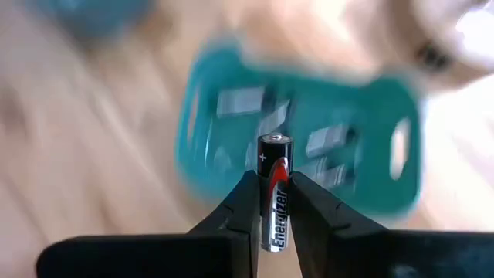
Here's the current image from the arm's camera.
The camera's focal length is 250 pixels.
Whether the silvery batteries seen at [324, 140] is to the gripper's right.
Yes

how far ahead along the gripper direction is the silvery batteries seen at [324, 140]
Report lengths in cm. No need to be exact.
10 cm

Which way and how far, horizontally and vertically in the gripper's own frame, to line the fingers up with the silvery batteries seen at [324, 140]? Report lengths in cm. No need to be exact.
5 cm to the right / 2 cm down

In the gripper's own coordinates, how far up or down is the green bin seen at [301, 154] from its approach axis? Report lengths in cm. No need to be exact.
3 cm down

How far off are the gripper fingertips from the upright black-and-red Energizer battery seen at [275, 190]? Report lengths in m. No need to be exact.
0.02 m

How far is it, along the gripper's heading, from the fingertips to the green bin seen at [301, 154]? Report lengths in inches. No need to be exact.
4 in

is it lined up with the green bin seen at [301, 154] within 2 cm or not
No

